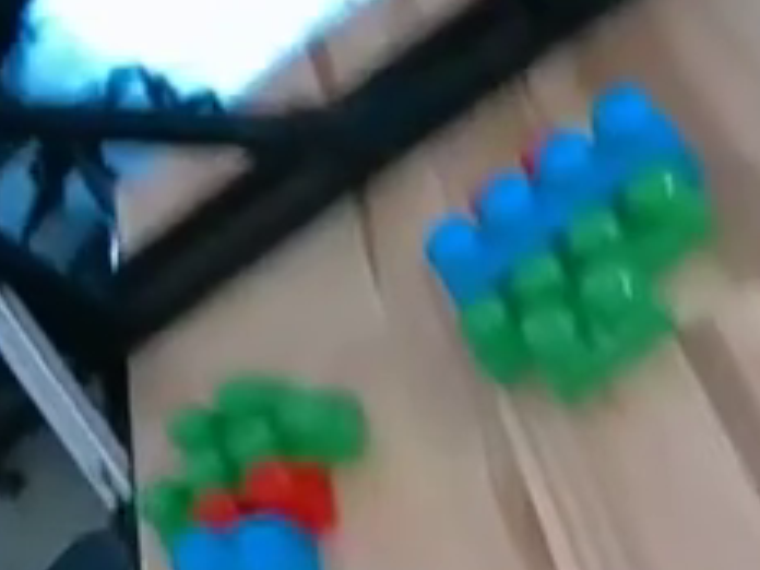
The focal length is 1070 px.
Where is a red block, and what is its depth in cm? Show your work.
Pixel: (289, 489)
Edge pixels: (250, 475), (336, 507)
Size in the image = √((336 − 250)² + (507 − 475)²) = 92 px
Physical size ≈ 4.4 cm
Distance from the camera = focal length × physical size / size in the image = 1070 × 4.4 / 92 = 51.2 cm
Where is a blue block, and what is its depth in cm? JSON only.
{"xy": [247, 565], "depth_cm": 48.8}
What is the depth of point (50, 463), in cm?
216.5
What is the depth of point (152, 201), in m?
0.751
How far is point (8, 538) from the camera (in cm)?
212.2
